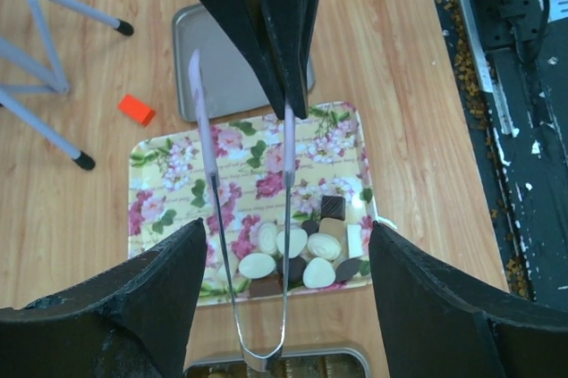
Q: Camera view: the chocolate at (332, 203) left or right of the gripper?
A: Right
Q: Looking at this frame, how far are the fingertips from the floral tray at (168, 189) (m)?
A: 0.373 m
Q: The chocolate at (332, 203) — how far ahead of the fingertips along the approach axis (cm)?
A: 17.2 cm
